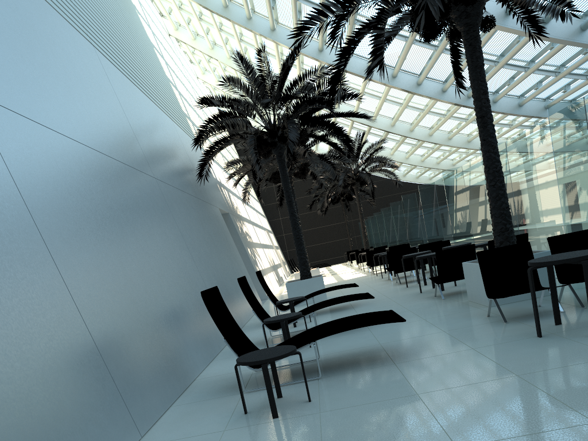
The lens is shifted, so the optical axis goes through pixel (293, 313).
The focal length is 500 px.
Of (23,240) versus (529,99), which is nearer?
(23,240)

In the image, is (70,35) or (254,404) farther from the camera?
(70,35)

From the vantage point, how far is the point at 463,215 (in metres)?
12.7

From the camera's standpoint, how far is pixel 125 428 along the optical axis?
429 cm

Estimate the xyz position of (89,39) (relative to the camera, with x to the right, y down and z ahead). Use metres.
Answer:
(-3.62, -4.86, 8.88)

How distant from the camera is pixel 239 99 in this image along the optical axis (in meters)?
14.0

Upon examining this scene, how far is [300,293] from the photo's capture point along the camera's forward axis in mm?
13136

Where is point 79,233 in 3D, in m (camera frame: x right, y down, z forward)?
(-2.17, -0.81, 5.06)

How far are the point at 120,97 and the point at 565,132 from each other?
751 centimetres

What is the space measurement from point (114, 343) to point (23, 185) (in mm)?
1603

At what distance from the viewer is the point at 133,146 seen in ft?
28.3

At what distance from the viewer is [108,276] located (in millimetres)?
5286

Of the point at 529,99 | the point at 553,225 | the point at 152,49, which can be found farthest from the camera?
the point at 529,99

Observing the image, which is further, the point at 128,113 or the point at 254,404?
the point at 128,113

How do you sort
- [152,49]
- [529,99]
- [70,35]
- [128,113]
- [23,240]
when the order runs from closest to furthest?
[23,240]
[70,35]
[128,113]
[152,49]
[529,99]

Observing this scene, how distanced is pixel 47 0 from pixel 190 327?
17.3ft

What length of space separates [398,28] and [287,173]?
526cm

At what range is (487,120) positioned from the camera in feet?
24.6

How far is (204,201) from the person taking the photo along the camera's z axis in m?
13.4

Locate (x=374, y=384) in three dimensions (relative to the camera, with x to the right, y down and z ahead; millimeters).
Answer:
(748, 660, 4672)

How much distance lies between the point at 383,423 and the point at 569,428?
3.94 ft

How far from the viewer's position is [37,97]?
5.51 m

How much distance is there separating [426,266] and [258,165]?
8497mm
